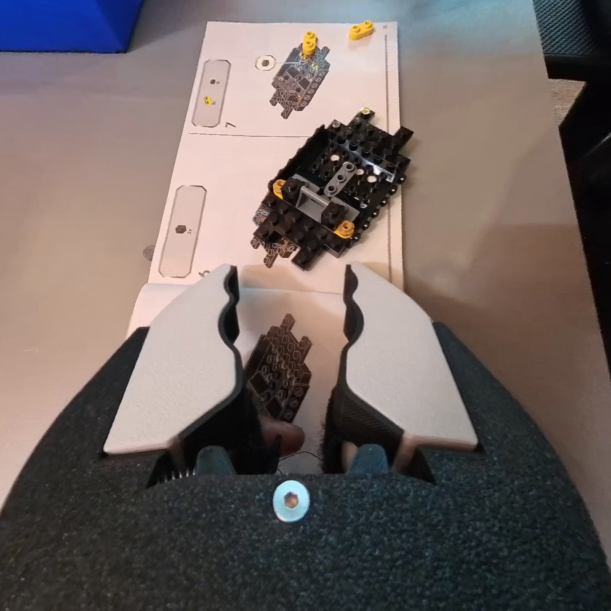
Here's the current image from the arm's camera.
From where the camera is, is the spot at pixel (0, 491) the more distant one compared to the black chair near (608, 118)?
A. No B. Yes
A
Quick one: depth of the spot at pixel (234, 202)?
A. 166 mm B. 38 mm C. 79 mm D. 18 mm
A
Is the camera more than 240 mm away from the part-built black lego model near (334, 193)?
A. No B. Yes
A
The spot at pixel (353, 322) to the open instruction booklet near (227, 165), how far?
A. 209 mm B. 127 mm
B
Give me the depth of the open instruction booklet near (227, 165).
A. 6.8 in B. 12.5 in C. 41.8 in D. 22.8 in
A
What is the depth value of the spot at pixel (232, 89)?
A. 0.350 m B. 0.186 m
B
